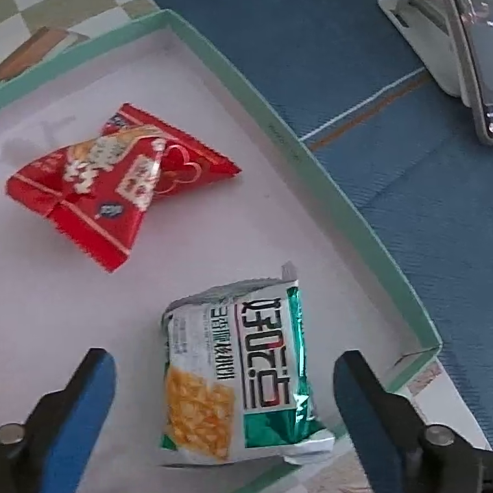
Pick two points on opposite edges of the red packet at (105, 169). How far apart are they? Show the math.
Actual size ≈ 5.4 cm
Edges: (59, 230), (139, 125)
Size in pixels = sqrt((139 - 59)^2 + (230 - 125)^2) = 132 px
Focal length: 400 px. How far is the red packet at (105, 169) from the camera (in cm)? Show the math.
Depth = focal length * actual size / size in pixels = 400 * 5.4 / 132 = 16.4 cm
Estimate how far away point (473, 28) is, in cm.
18.6
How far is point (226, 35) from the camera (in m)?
0.238
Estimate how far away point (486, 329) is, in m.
0.176
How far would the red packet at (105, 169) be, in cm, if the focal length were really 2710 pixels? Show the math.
Depth = focal length * actual size / size in pixels = 2710 * 5.4 / 132 = 110.9 cm
